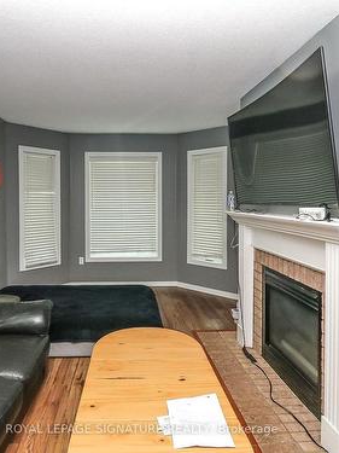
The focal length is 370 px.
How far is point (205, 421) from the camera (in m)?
1.630
